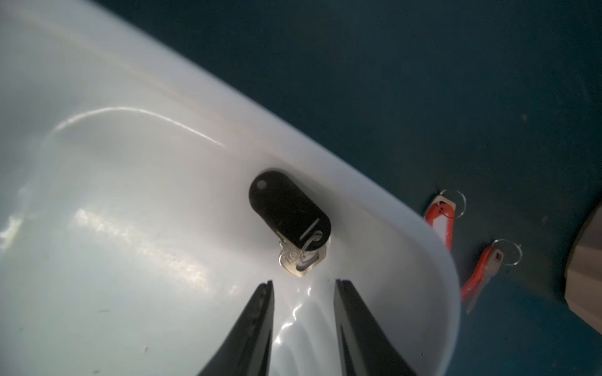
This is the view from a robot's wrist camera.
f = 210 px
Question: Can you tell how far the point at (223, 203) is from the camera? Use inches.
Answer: The point at (223, 203) sits about 3.9 inches away.

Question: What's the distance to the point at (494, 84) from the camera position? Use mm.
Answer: That's 133 millimetres.

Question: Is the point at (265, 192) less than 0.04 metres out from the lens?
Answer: no

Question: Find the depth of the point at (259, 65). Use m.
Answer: Depth: 0.095 metres.

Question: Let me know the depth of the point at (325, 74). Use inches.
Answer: About 4.1 inches.

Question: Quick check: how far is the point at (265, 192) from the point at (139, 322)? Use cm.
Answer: It comes to 8.6 centimetres.

